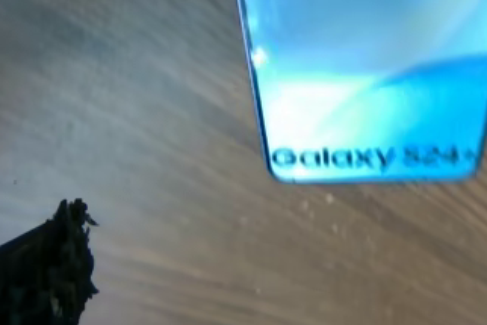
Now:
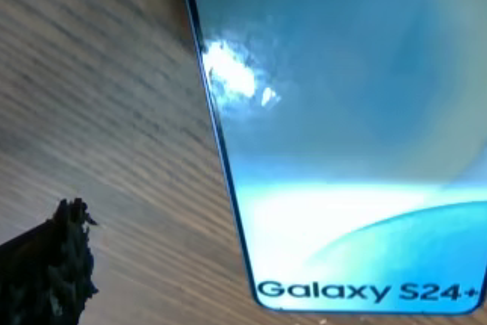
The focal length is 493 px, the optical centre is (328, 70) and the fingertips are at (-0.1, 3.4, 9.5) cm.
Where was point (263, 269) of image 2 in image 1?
[277, 139]
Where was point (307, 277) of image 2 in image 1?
[318, 142]
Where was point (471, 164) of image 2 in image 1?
[468, 16]
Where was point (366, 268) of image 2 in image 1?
[373, 129]
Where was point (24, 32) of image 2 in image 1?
out of view
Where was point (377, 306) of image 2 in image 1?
[381, 172]
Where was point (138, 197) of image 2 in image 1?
[160, 69]
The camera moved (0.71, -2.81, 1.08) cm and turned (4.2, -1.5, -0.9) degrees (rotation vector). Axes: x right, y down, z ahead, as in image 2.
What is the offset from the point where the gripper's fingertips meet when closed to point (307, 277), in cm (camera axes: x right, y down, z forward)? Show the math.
Match in image 1: (318, 142)
Lens distortion: small
Corrected for the turn = (318, 142) rotated by (-4.2, 1.5, 0.9) degrees = (329, 179)
Shift in y = 179 - 277 = -98 px
Pixels from centre = 179 - 70 = 109 px
Depth = (focal length × move down - pixels from centre × move ahead) / shift = (493 × (-2.81) - 109 × 1.08) / (-98) = (-1385.33 - 117.72) / (-98) = -1503.05 / (-98) = 15.3 cm
Right of the camera = (x - centre x) × depth / focal length = (307 - 328) × 15.3 / 493 = -0.7 cm
Down from the camera = (y - centre y) × depth / focal length = (277 - 70) × 15.3 / 493 = 6.4 cm
Offset = (right, down, depth) - fingertips = (-0.7, 6.4, 15.3) - (-0.1, 3.4, 9.5) = (-0.6, 3.0, 5.8) cm
Between the fingers? no
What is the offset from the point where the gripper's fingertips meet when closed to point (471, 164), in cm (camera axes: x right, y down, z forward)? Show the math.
Match in image 1: (468, 16)
Lens distortion: small
Corrected for the turn = (468, 16) rotated by (-4.2, 1.5, 0.9) degrees = (482, 54)
Shift in y = 54 - 164 = -110 px
Pixels from centre = 54 - 70 = -16 px
Depth = (focal length × move down - pixels from centre × move ahead) / shift = (493 × (-2.81) - (-16) × 1.08) / (-110) = (-1385.33 - (-17.28)) / (-110) = -1368.05 / (-110) = 12.4 cm
Right of the camera = (x - centre x) × depth / focal length = (471 - 328) × 12.4 / 493 = 3.6 cm
Down from the camera = (y - centre y) × depth / focal length = (164 - 70) × 12.4 / 493 = 2.4 cm
Offset = (right, down, depth) - fingertips = (3.6, 2.4, 12.4) - (-0.1, 3.4, 9.5) = (3.7, -1.0, 2.9) cm
Between the fingers? no
